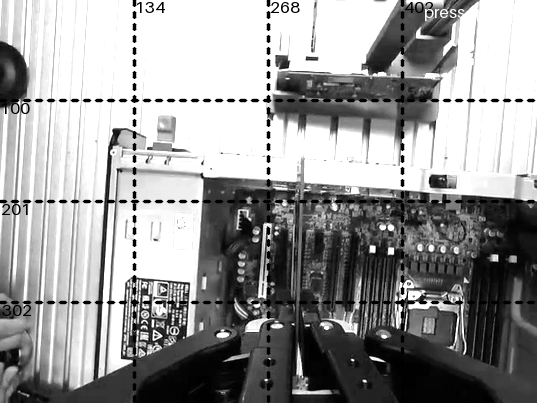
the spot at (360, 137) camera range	40.2 cm
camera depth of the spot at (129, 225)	24.9 cm
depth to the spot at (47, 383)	42.2 cm
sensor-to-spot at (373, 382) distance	7.6 cm
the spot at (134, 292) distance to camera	24.9 cm
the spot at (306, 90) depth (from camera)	36.5 cm
